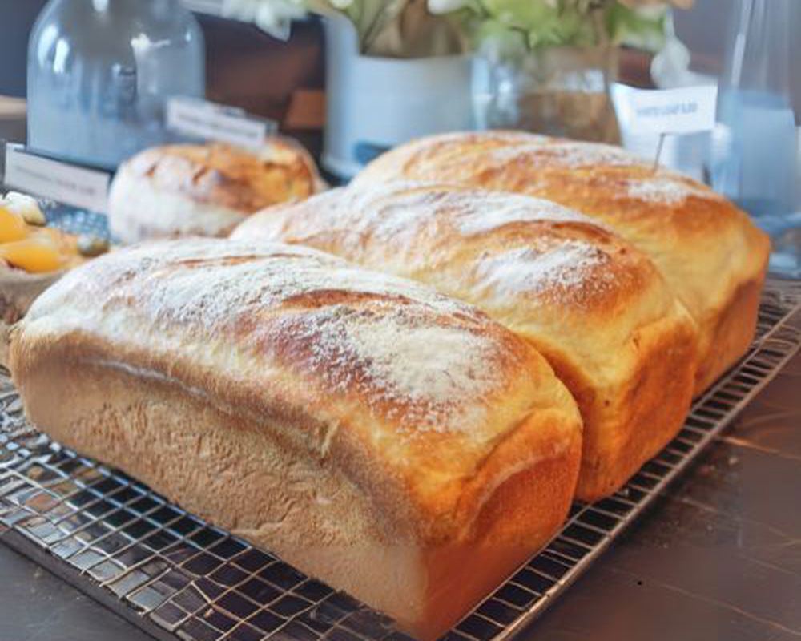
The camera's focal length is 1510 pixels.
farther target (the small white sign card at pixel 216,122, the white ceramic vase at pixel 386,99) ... white ceramic vase
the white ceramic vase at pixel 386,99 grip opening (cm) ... 12
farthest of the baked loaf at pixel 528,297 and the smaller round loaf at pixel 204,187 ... smaller round loaf
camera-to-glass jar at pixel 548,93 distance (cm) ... 119
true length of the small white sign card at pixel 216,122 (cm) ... 7
